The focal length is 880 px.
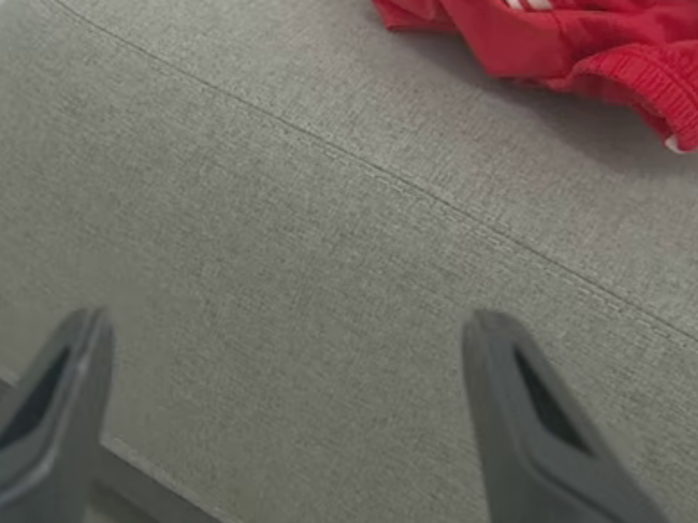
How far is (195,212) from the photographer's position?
40.0cm

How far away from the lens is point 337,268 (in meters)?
0.384

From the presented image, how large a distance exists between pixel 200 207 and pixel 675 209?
21.2 cm

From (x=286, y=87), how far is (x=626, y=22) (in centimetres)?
14.9

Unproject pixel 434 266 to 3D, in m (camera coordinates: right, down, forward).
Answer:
(0.037, 0.003, 0.374)

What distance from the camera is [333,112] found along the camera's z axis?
0.396 metres

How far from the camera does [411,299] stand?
0.378 m

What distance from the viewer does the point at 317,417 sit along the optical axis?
1.348ft

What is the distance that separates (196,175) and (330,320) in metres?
0.090

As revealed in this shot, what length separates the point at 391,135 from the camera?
0.392 metres

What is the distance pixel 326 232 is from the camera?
0.383 meters

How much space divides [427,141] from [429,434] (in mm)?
131

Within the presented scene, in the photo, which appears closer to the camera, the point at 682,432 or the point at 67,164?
the point at 682,432

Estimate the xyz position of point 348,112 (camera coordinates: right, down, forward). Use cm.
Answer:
(0.0, -6.7, 39.7)

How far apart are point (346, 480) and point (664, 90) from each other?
22.5 cm

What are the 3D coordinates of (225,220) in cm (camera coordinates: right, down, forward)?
(-5.5, -1.9, 39.6)

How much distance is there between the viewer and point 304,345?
0.400 m

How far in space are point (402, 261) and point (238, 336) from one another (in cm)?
9.0

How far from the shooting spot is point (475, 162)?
390 mm
